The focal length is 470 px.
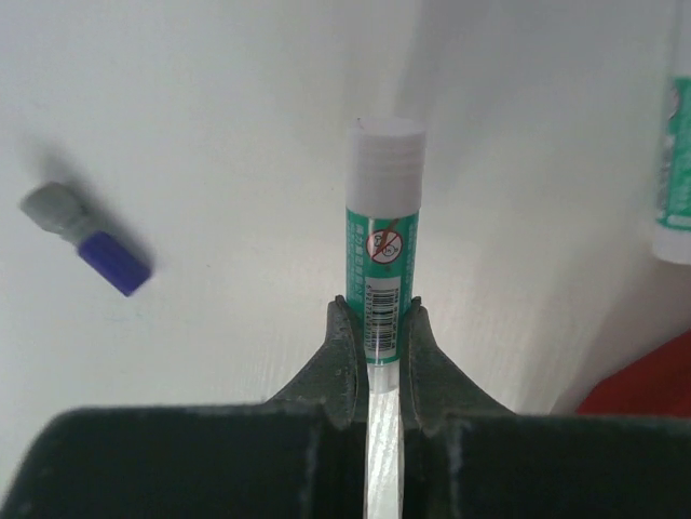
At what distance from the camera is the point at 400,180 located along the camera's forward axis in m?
0.108

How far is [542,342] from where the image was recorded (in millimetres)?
190

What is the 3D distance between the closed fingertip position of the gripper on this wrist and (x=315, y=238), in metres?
0.061

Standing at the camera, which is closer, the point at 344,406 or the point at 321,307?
the point at 344,406

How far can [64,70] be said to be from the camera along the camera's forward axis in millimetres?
197

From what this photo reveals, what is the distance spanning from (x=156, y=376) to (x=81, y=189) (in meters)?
0.102

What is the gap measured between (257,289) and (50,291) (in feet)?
0.374

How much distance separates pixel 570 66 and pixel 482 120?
0.033 meters

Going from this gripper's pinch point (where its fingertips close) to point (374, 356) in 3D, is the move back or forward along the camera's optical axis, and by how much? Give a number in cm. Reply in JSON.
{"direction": "back", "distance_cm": 4.8}

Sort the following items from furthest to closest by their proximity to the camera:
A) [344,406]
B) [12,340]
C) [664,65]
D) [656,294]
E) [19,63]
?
[12,340] > [19,63] > [656,294] > [664,65] > [344,406]

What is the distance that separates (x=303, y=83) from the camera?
0.569ft

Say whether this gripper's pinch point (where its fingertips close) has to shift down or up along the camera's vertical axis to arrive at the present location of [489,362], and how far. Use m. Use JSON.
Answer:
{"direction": "down", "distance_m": 0.029}

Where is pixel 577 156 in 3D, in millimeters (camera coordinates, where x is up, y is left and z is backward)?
(37, -82, -158)

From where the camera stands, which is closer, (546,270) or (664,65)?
(664,65)

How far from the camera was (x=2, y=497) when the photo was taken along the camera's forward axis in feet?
1.119

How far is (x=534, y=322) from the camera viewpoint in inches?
7.38

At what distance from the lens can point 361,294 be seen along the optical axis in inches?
4.87

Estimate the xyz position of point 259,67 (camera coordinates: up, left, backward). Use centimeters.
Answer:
(7.1, 3.1, -17.6)

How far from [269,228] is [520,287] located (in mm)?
108

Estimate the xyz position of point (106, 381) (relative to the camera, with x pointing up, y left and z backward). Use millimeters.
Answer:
(-66, 130, -267)

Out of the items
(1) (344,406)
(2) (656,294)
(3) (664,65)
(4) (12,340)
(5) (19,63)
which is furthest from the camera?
(4) (12,340)

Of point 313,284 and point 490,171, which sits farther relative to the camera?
point 313,284

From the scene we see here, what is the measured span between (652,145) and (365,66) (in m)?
0.104

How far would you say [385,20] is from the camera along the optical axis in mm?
158

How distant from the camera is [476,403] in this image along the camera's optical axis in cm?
7.7

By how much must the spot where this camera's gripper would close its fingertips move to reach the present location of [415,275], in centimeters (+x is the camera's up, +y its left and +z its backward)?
(1.0, -1.6, -4.4)

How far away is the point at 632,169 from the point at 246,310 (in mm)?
171
